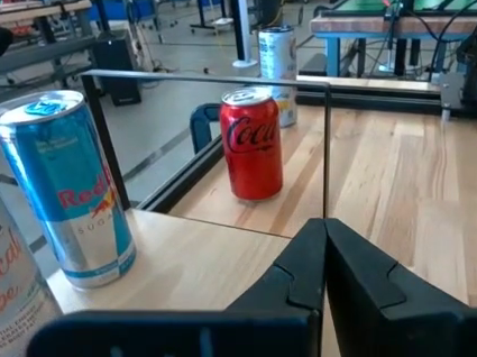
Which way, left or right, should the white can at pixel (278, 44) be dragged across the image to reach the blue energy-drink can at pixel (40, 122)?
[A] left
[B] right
[A]
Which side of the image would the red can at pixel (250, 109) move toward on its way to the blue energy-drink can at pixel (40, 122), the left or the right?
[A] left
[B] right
[A]
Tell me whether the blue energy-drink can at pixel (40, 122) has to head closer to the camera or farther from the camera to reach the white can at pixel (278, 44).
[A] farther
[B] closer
[A]
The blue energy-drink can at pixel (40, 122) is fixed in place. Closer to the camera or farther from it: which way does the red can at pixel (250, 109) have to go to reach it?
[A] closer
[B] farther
[A]
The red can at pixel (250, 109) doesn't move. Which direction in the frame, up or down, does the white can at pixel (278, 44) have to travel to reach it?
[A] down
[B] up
[A]
